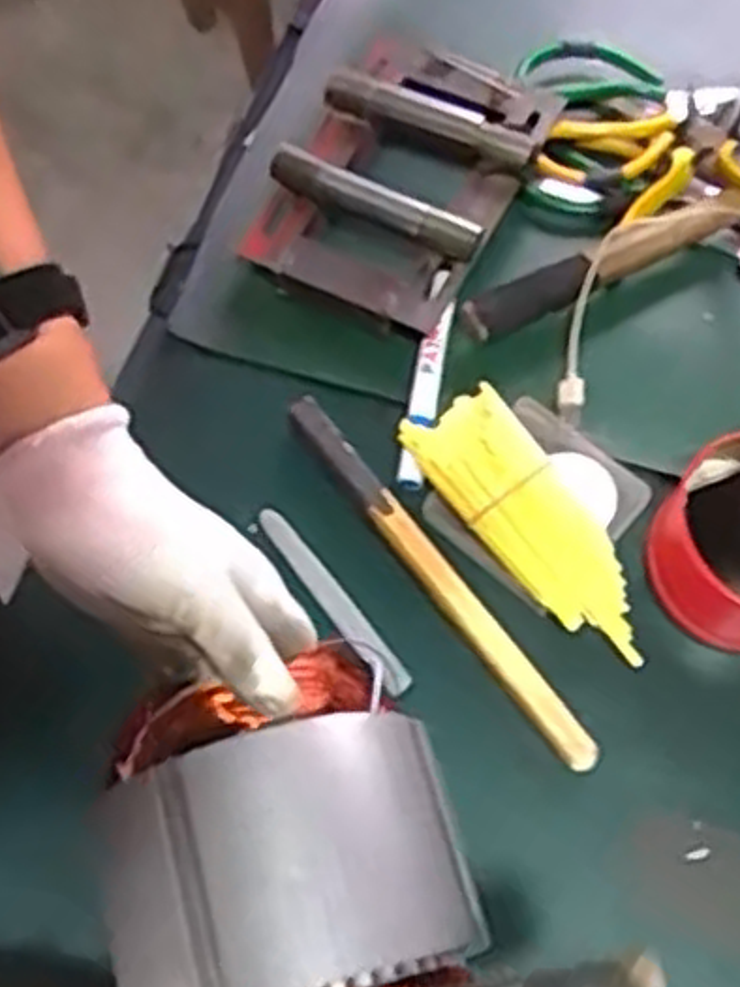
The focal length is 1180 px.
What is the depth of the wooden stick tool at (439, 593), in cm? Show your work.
Edges: (294, 400), (592, 769)
Physical span across the view ≈ 26.3 cm
Span in the image = √((592 − 294)² + (769 − 400)²) = 474 px
Distance = focal length × physical span ÷ span in the image = 1180 × 26.3 ÷ 474 = 65.5 cm
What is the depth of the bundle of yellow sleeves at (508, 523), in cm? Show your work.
Edges: (443, 412), (643, 663)
Physical span across the view ≈ 17.5 cm
Span in the image = √((643 − 443)² + (663 − 412)²) = 321 px
Distance = focal length × physical span ÷ span in the image = 1180 × 17.5 ÷ 321 = 64.3 cm
